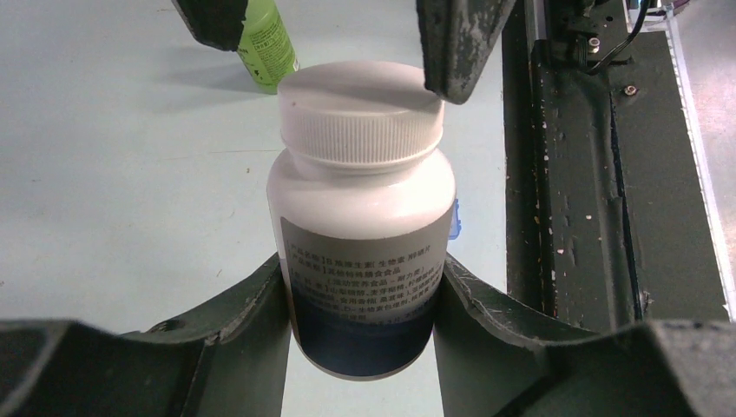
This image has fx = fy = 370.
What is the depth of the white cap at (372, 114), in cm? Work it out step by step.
Physical size ≈ 3.5 cm
Opposite edges: (281, 114), (443, 114)
Size in the image = 443 - 281 = 162 px
Depth = focal length × physical size / size in the image = 370 × 3.5 / 162 = 8.0 cm
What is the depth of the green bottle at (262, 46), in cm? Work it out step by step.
Physical size ≈ 4.6 cm
Opposite edges: (240, 56), (287, 36)
Size in the image = √((287 - 240)² + (56 - 36)²) = 51 px
Depth = focal length × physical size / size in the image = 370 × 4.6 / 51 = 33.4 cm
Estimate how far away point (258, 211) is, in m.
0.34
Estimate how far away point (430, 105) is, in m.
0.08
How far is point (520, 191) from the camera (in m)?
0.33
